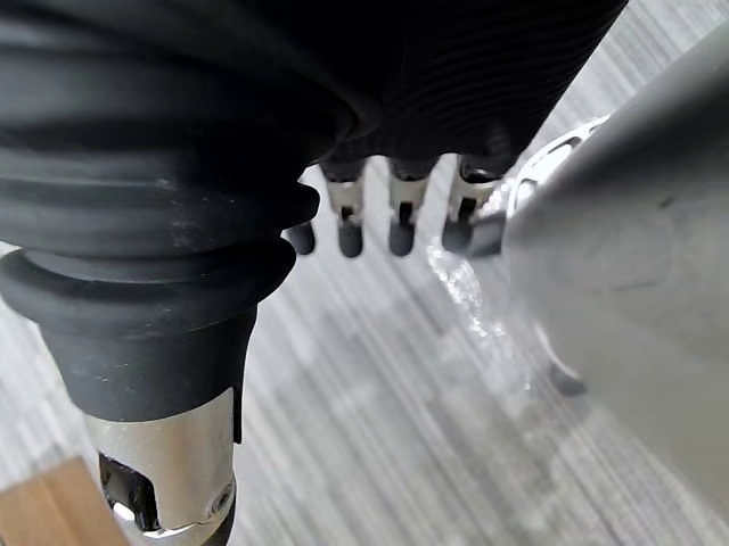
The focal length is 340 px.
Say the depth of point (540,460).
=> Roughly 0.583 m.
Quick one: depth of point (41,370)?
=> Roughly 0.864 m.
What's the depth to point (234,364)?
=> Roughly 0.074 m.
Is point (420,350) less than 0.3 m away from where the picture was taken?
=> No.
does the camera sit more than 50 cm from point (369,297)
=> Yes.
